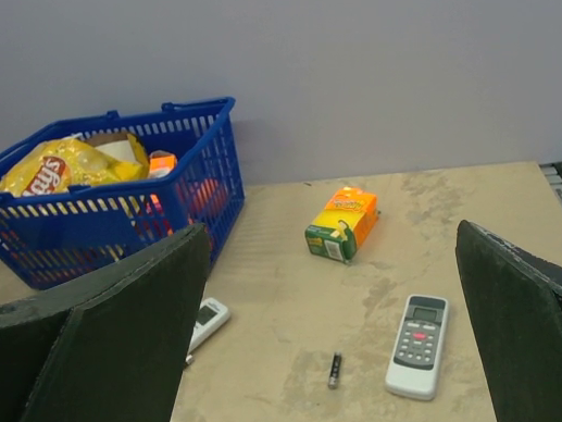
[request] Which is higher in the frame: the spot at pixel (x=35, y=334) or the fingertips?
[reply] the fingertips
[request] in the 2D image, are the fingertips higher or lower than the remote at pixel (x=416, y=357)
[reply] higher
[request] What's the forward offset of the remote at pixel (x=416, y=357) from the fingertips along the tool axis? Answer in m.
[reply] 0.070
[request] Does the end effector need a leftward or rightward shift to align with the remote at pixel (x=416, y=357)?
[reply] right
